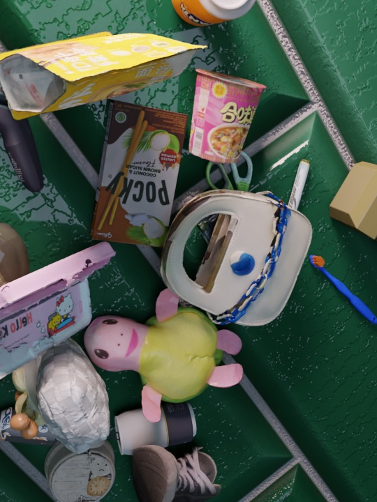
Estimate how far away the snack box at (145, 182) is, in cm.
87.6
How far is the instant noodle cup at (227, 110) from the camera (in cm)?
86.7
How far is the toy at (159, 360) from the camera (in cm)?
92.8
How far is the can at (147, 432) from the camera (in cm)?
96.6
